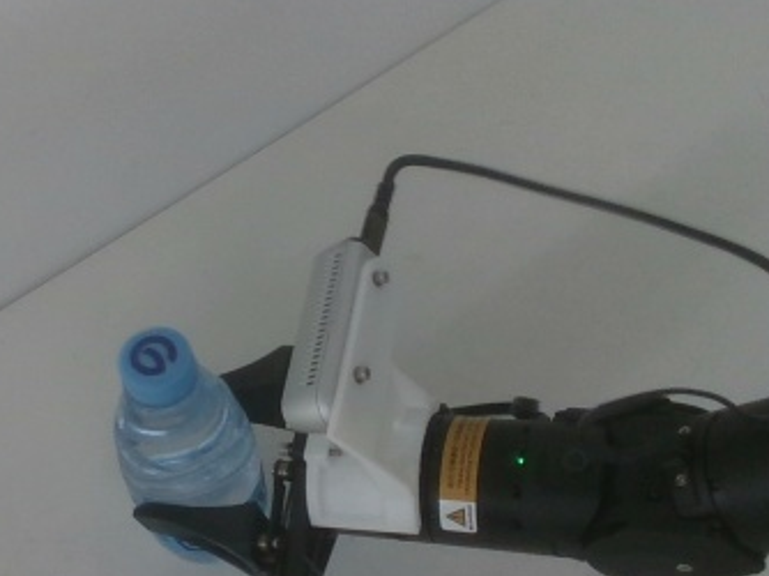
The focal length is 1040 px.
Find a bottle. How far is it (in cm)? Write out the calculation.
Position in the image: (185, 436)
Edge pixels: (116, 420), (247, 420)
Size in the image = 247 − 116 = 131 px
Real size ≈ 6.2 cm
Distance = focal length × real size / size in the image = 1040 × 6.2 / 131 = 49.2 cm
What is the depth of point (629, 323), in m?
0.62
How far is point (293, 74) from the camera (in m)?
0.69
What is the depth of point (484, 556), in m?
0.55
